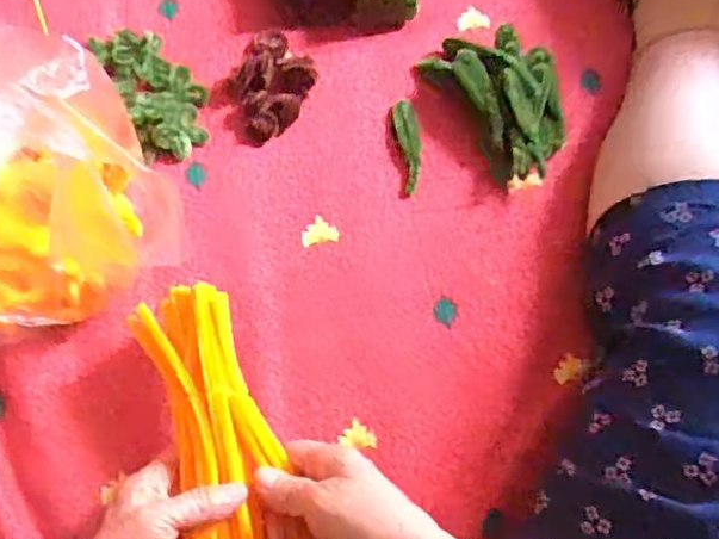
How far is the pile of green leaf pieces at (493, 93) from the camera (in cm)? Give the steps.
Endpoints: (443, 41), (545, 176)
Real size ≈ 12.9 cm
Apparent size = √((545 − 443)² + (176 − 41)²) = 169 px
Focal length ≈ 710 px
Distance from the camera = focal length × real size / apparent size = 710 × 12.9 / 169 = 54.2 cm
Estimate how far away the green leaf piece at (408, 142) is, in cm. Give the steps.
Endpoints: (398, 101), (414, 191)
Real size ≈ 7.0 cm
Apparent size = √((414 − 398)² + (191 − 101)²) = 91 px
Distance from the camera = focal length × real size / apparent size = 710 × 7.0 / 91 = 54.6 cm
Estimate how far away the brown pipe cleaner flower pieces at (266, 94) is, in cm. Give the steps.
Endpoints: (303, 55), (254, 144)
Real size ≈ 7.7 cm
Apparent size = √((303 − 254)² + (144 − 55)²) = 102 px
Distance from the camera = focal length × real size / apparent size = 710 × 7.7 / 102 = 53.6 cm
